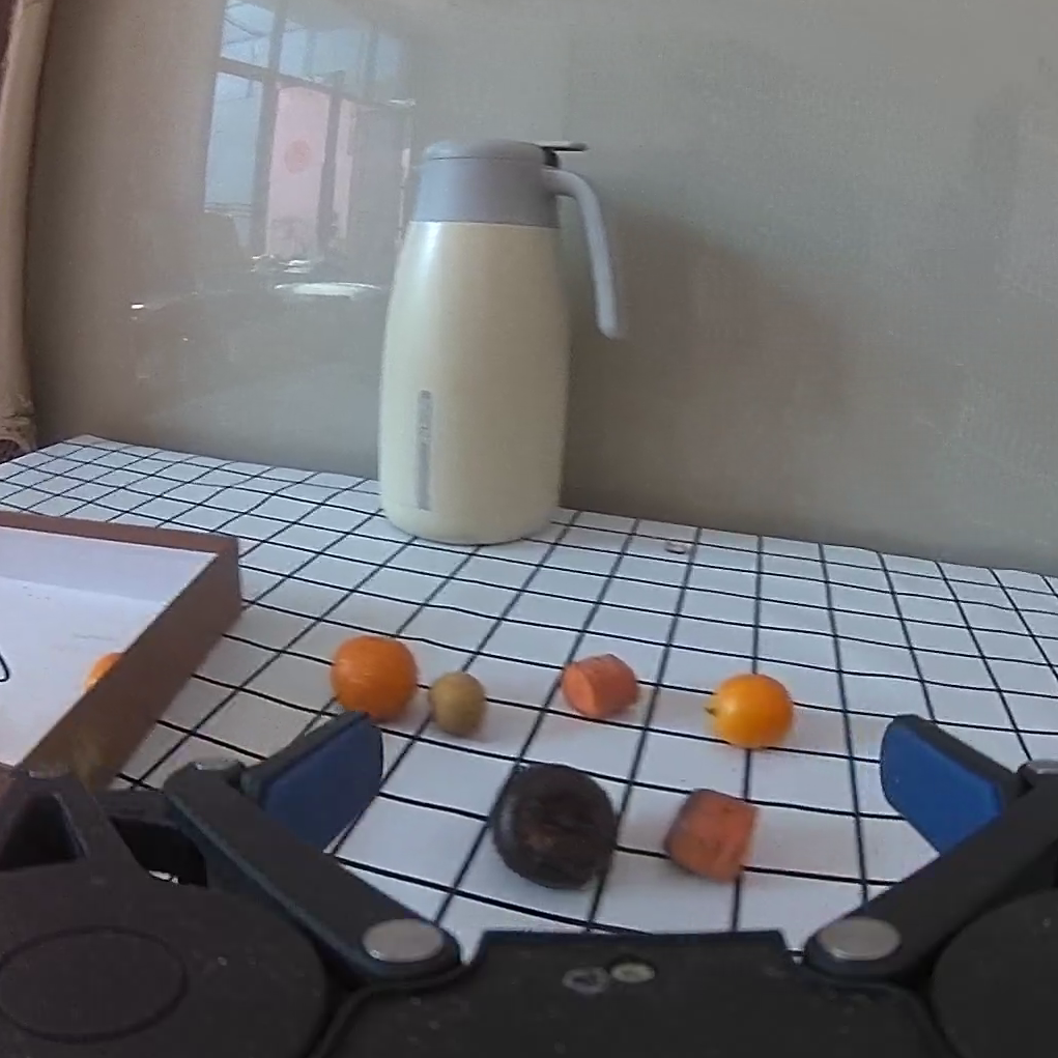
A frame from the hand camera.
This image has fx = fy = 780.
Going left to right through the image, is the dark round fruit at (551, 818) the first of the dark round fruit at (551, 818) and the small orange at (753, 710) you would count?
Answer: yes
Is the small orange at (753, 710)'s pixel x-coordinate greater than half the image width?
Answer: yes
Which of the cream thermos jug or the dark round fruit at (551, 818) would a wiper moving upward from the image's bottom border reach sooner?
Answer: the dark round fruit
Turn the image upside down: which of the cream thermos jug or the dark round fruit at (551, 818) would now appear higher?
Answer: the dark round fruit
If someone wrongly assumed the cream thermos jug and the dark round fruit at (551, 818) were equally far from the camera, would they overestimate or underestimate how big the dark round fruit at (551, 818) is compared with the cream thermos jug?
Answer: overestimate
